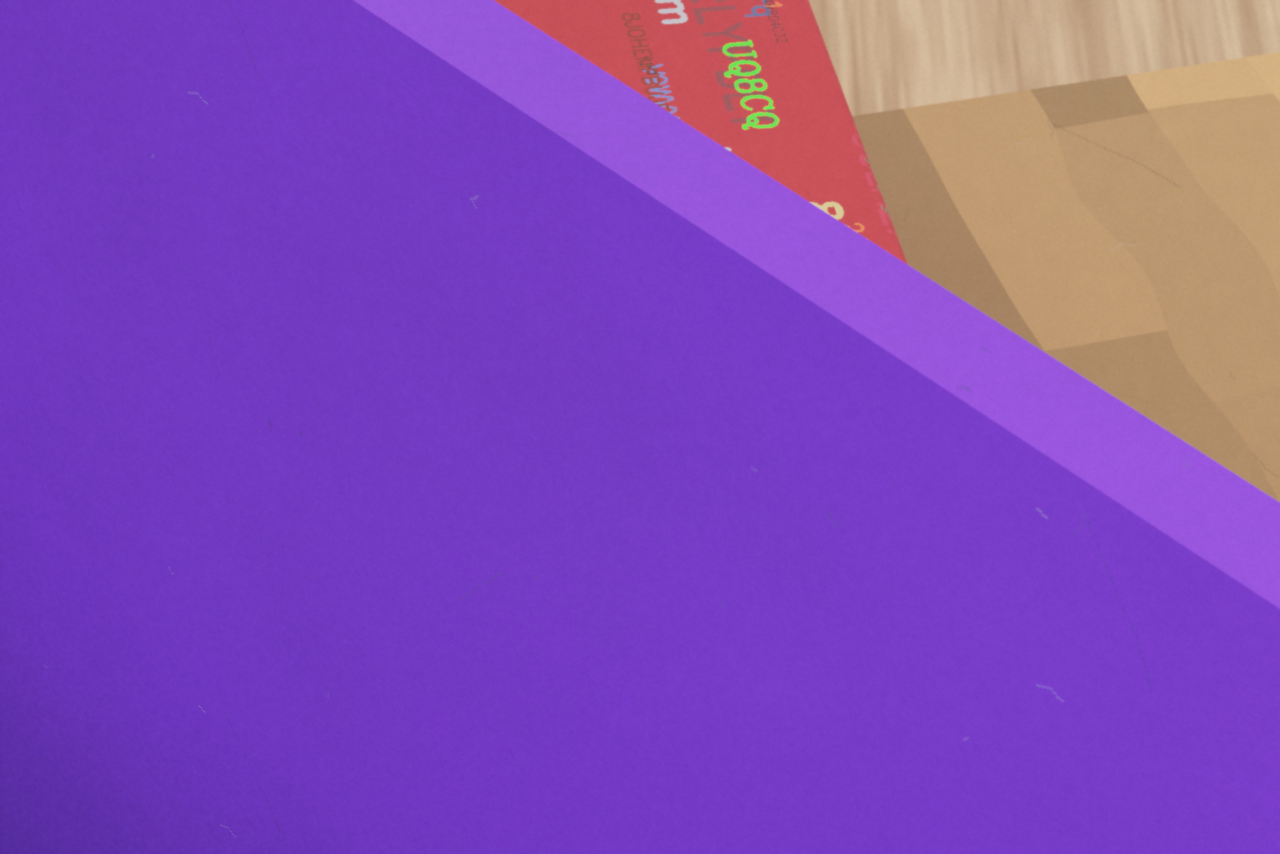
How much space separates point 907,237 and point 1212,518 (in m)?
0.367

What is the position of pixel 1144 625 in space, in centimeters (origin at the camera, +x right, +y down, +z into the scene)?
(3.0, 1.2, 21.5)

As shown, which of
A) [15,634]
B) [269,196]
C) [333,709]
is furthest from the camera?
[15,634]

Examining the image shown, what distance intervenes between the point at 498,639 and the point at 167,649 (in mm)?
51

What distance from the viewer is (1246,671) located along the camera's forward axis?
8.27 inches

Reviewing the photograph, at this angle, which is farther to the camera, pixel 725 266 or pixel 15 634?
pixel 15 634

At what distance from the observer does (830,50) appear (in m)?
0.613

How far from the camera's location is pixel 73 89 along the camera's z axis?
10.90 inches

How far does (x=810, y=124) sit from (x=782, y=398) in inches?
10.30

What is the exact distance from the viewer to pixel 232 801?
31.6cm

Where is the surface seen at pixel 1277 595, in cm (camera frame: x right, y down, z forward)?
(3.6, 1.0, 20.6)

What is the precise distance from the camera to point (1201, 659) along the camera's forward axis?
0.697 feet

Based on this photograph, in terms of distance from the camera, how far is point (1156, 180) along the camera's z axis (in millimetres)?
590

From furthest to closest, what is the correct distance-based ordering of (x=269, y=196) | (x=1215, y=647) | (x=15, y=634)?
(x=15, y=634) > (x=269, y=196) > (x=1215, y=647)

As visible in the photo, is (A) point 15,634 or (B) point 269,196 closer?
(B) point 269,196

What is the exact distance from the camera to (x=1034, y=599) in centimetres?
22.1

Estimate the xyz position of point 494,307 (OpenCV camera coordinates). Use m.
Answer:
(-0.010, -0.008, 0.249)

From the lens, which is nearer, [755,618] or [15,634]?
[755,618]

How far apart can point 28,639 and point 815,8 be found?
0.317 m

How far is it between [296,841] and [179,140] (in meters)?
0.070

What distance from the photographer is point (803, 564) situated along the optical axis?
0.778ft

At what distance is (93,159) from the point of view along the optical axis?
0.280 m

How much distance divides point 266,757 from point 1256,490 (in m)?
0.119
